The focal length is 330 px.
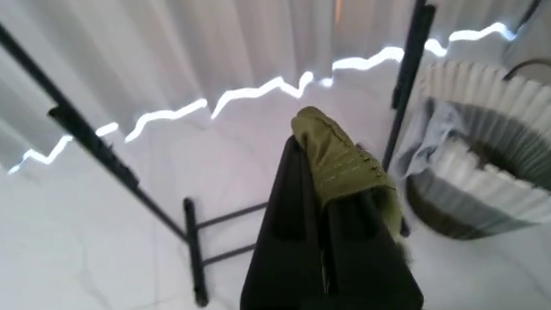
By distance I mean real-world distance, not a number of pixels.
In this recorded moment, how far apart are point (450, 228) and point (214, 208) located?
2.720 ft

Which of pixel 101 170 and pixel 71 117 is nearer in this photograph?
pixel 71 117

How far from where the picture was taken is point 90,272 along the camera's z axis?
1167 millimetres

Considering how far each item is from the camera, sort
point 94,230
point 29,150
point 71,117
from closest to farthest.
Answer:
point 71,117 < point 94,230 < point 29,150

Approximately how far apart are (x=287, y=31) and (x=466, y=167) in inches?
34.45

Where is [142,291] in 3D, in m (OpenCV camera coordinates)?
(-0.446, 0.461, 1.105)

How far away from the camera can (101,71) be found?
129.1 centimetres

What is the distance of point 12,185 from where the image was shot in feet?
4.70

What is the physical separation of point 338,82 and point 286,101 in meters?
0.28

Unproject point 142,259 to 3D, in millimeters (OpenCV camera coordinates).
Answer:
(-473, 375, 1171)

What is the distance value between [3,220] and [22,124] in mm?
396

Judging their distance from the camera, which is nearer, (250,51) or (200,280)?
(200,280)

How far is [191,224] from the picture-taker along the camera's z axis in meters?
1.21

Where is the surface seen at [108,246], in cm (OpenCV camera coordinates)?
(-61.6, 34.1, 121.5)

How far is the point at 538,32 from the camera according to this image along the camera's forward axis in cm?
134.7

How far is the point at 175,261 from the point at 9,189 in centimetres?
87.9

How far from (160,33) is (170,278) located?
2.965ft

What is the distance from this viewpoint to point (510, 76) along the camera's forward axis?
85.3cm

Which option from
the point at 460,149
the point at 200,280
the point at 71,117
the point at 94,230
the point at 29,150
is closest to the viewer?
the point at 71,117

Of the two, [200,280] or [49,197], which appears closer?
[200,280]

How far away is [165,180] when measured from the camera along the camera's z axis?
1368 millimetres

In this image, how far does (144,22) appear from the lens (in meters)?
1.18

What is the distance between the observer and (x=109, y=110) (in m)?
1.40
